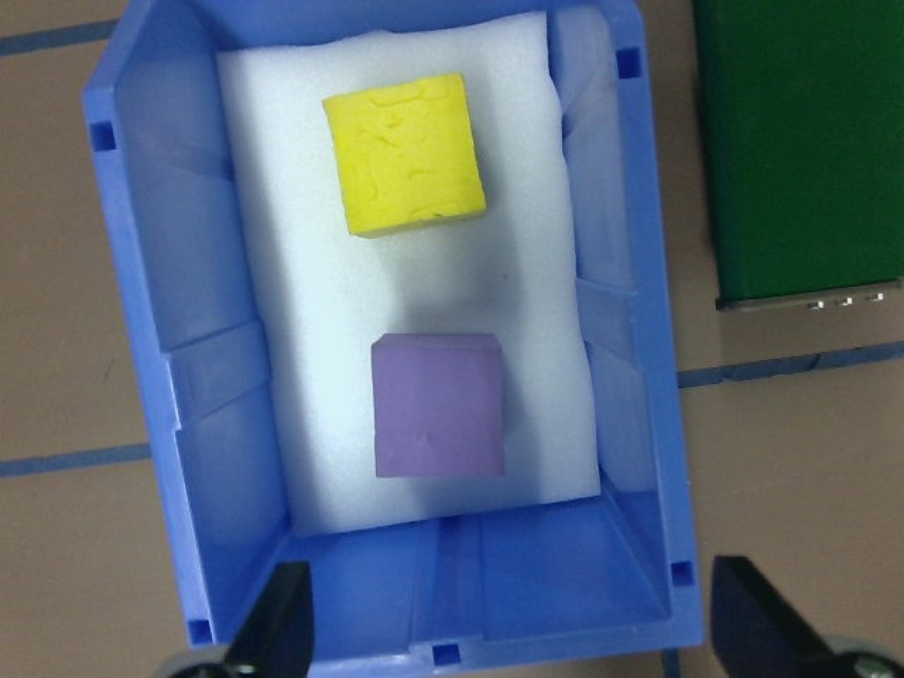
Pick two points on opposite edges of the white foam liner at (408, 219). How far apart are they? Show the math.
Physical size ≈ 25.4 cm
Endpoints: (382, 33), (450, 514)
Apparent size = √((450 − 382)² + (514 − 33)²) = 486 px
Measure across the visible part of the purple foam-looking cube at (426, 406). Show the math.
Physical size ≈ 5.7 cm
Endpoints: (375, 406), (503, 406)
Apparent size = 503 − 375 = 128 px
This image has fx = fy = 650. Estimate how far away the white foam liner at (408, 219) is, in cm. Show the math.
Distance = focal length × physical size / apparent size = 650 × 25.4 / 486 = 34.0 cm
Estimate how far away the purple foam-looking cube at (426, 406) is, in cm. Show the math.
Distance = focal length × physical size / apparent size = 650 × 5.7 / 128 = 28.9 cm
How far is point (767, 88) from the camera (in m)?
0.292
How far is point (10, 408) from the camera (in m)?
0.389
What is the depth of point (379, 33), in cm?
33.0
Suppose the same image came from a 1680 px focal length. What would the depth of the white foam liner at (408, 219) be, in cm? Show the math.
Distance = focal length × physical size / apparent size = 1680 × 25.4 / 486 = 87.8 cm
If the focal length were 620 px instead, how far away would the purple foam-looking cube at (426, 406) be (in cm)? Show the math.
Distance = focal length × physical size / apparent size = 620 × 5.7 / 128 = 27.6 cm
